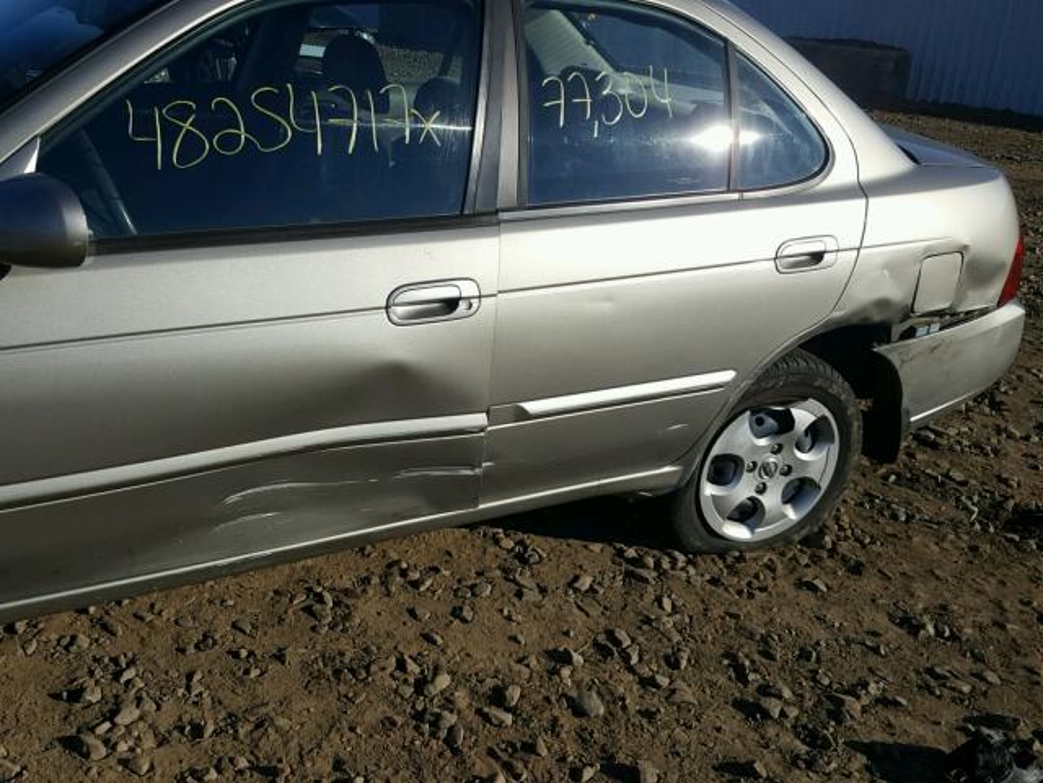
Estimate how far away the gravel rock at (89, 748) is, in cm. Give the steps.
Endpoints: (76, 736), (106, 757)
Actual span ≈ 8.3 cm
Apparent span = √((106 − 76)² + (757 − 736)²) = 37 px
Focal length ≈ 1250 px
Distance from the camera = focal length × actual span / apparent span = 1250 × 8.3 / 37 = 280.4 cm
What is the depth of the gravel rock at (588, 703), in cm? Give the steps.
Endpoints: (573, 704), (603, 704)
Actual span ≈ 7.7 cm
Apparent span = 603 − 573 = 30 px
Distance from the camera = focal length × actual span / apparent span = 1250 × 7.7 / 30 = 320.8 cm
